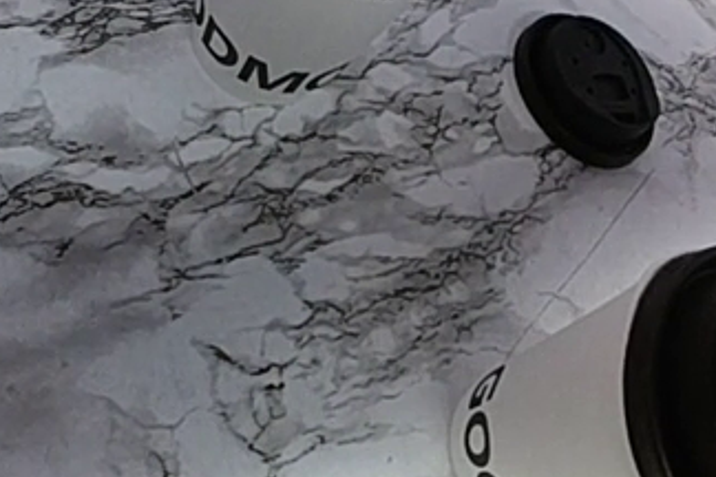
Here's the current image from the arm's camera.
is the black lid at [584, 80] too wide for a gripper opening of 14 centimeters? Answer in JSON.
=> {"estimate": false}
In which horizontal direction must the black lid be translated to be centred in the frame? Answer in JSON.
=> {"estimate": "left"}
